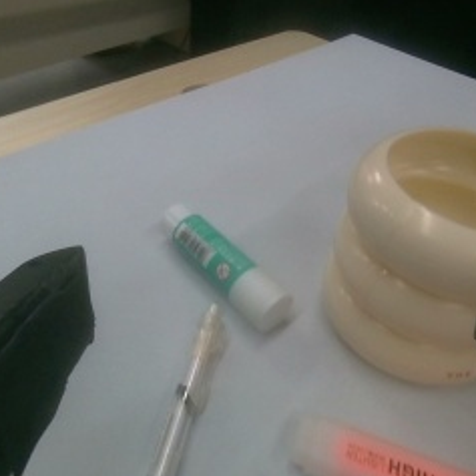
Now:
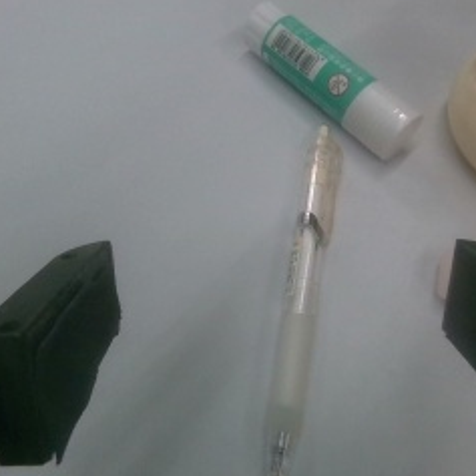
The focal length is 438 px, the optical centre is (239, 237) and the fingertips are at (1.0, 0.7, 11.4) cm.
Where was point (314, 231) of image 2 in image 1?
[185, 405]
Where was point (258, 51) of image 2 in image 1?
[170, 240]
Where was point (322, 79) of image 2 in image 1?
[212, 266]
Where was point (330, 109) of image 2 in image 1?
[220, 289]
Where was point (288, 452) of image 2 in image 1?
out of view
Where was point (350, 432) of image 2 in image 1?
out of view
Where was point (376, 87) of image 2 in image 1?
[253, 273]
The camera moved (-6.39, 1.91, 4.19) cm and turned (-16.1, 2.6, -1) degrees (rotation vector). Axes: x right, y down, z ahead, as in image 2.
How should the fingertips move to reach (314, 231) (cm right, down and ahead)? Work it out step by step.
Match in image 1: (185, 405)
Lens distortion: small
With the camera's turn undone = (185, 405) rotated by (16.1, -2.6, 1) degrees = (167, 274)
Disparity in x = 167 - 314 = -147 px
Pixels from centre = 167 - 239 = -72 px
Depth = (focal length * move right - pixels from centre * move ahead) / disparity = (438 * (-6.39) - (-72) * 4.19) / (-147) = (-2798.82 - (-301.68)) / (-147) = -2497.14 / (-147) = 17.0 cm
Right of the camera = (x - centre x) * depth / focal length = (314 - 239) * 17.0 / 438 = 2.9 cm
Down from the camera = (y - centre y) * depth / focal length = (231 - 237) * 17.0 / 438 = -0.2 cm
Offset = (right, down, depth) - fingertips = (2.9, -0.2, 17.0) - (1.0, 0.7, 11.4) = (1.9, -0.9, 5.6) cm
If I closed now, would that point be between the fingertips? no
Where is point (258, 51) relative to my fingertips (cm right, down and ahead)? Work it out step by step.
Match in image 1: (170, 240)
Lens distortion: small
With the camera's turn undone = (170, 240) rotated by (16.1, -2.6, 1) degrees = (147, 112)
Disparity in x = 147 - 258 = -111 px
Pixels from centre = 147 - 239 = -92 px
Depth = (focal length * move right - pixels from centre * move ahead) / disparity = (438 * (-6.39) - (-92) * 4.19) / (-111) = (-2798.82 - (-385.48)) / (-111) = -2413.34 / (-111) = 21.7 cm
Right of the camera = (x - centre x) * depth / focal length = (258 - 239) * 21.7 / 438 = 0.9 cm
Down from the camera = (y - centre y) * depth / focal length = (51 - 237) * 21.7 / 438 = -9.2 cm
Offset = (right, down, depth) - fingertips = (0.9, -9.2, 21.7) - (1.0, 0.7, 11.4) = (-0.1, -9.9, 10.3) cm
If I closed now, would that point be between the fingertips? no
